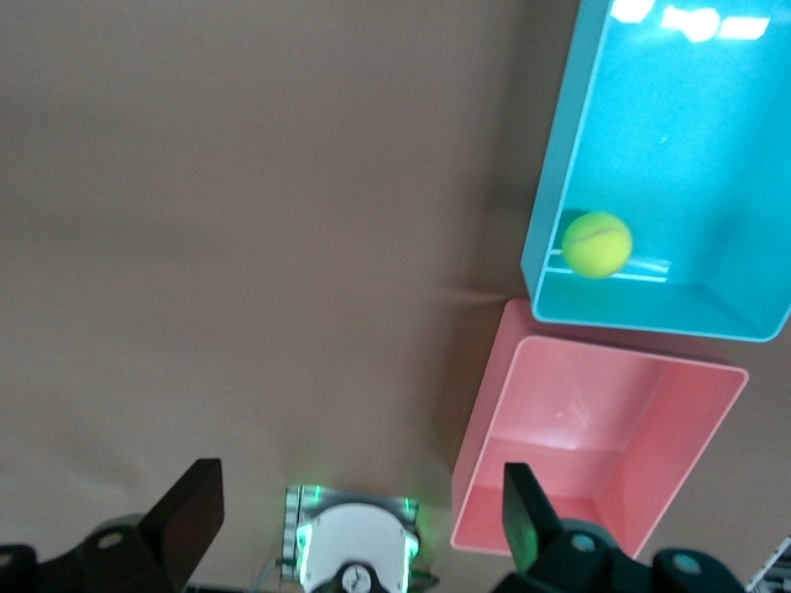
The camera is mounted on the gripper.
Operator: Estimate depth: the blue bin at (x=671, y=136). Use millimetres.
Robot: 469
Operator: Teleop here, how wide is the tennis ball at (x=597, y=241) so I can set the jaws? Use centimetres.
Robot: 6.4
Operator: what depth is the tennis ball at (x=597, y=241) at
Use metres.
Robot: 0.448
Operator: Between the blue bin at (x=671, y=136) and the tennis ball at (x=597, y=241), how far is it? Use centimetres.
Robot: 13.7
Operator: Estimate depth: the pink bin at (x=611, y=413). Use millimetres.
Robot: 579
